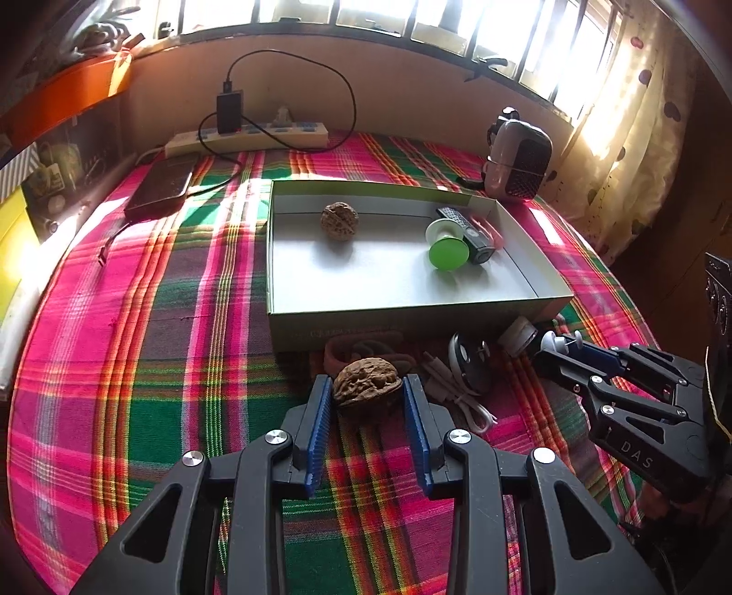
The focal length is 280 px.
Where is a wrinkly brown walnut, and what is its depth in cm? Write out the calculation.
Location: (366, 382)
Opposite edges: (359, 359), (371, 400)
Span in the image = sqrt((371 - 359)^2 + (400 - 359)^2) = 43 px
True span: about 1.8 cm
Depth = focal length * true span / span in the image = 280 * 1.8 / 43 = 11.7 cm
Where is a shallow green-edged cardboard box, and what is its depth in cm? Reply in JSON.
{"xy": [412, 316], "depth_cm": 15.5}
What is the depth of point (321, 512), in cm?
10.8
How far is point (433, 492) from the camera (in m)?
0.07
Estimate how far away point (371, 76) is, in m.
0.39
